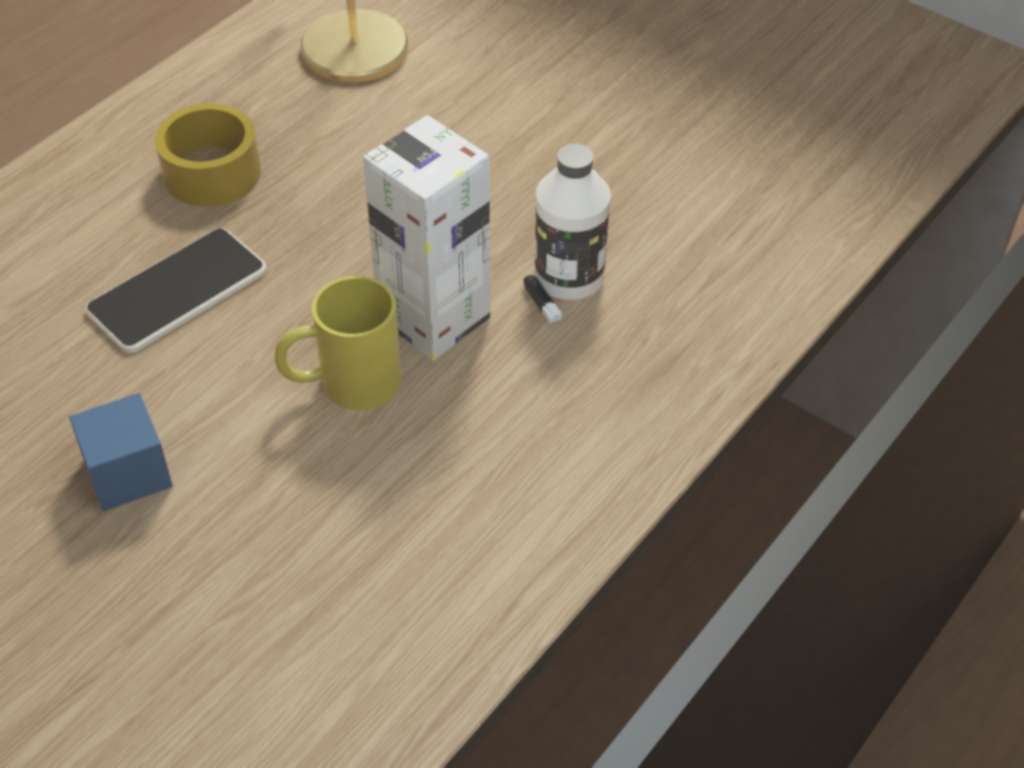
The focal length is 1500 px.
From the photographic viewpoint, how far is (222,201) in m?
1.421

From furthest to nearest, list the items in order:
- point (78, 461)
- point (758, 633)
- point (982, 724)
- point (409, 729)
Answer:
point (982, 724)
point (78, 461)
point (409, 729)
point (758, 633)

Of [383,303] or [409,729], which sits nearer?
[409,729]

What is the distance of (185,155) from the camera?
1.467 m

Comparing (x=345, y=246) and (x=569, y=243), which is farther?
(x=345, y=246)

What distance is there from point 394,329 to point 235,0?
178.1 cm

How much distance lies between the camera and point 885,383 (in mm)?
2039

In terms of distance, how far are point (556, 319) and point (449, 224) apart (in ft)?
0.553

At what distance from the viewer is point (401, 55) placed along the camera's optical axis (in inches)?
61.16

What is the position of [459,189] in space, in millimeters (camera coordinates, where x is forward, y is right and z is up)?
(1181, -41, 153)

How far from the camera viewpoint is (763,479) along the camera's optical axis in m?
2.099

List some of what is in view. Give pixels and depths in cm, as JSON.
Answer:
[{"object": "mug", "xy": [350, 357], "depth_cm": 121.1}, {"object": "bottle", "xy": [571, 226], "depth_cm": 127.8}]

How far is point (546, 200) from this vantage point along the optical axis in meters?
1.278

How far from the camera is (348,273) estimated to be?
136.6 centimetres

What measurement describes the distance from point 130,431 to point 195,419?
0.293ft

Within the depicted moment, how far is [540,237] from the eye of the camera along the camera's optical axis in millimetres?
1310

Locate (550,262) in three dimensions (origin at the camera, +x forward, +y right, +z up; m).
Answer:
(1.319, 0.034, 0.107)

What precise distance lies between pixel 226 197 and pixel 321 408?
0.898 ft
